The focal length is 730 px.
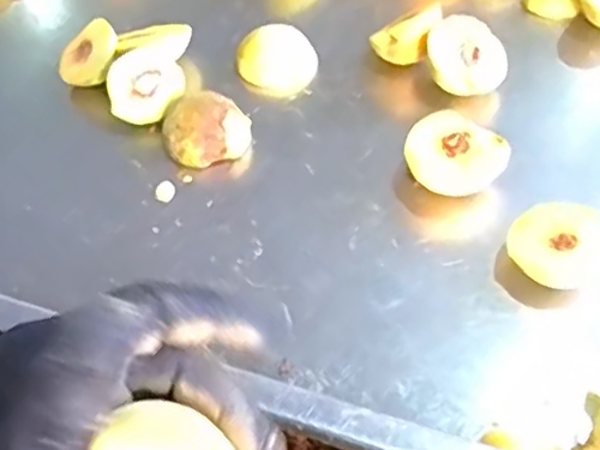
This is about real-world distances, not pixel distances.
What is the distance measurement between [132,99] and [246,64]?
104mm

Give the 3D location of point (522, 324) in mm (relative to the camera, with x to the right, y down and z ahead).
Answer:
(146, 66, 481)

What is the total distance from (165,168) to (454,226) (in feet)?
0.759

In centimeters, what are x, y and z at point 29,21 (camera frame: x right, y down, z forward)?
(-28.5, -21.5, 76.2)

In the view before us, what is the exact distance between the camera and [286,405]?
40.5 centimetres

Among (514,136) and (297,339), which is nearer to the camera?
(297,339)

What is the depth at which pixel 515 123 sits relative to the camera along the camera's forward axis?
59.7 centimetres

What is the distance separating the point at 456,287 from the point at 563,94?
220mm

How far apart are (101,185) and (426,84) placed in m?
0.285

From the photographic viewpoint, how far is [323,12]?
2.293 feet

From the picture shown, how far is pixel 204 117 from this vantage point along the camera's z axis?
559mm

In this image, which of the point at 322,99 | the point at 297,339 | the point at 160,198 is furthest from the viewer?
the point at 322,99

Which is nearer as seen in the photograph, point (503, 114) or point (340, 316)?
point (340, 316)

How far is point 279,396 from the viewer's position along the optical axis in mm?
406

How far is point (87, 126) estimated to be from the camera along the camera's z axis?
24.06 inches

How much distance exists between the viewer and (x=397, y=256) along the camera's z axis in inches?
20.36

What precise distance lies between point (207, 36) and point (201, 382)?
47.5cm

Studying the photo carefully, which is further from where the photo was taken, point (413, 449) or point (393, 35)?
point (393, 35)

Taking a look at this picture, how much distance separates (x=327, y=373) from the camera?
1.537 ft

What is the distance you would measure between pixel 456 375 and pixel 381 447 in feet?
0.320

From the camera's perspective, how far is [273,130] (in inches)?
23.62

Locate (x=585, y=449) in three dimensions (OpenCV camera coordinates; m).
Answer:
(0.166, 0.131, 0.427)

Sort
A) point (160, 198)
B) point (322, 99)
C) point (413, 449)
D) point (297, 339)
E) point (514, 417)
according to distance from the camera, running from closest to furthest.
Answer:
point (413, 449), point (514, 417), point (297, 339), point (160, 198), point (322, 99)
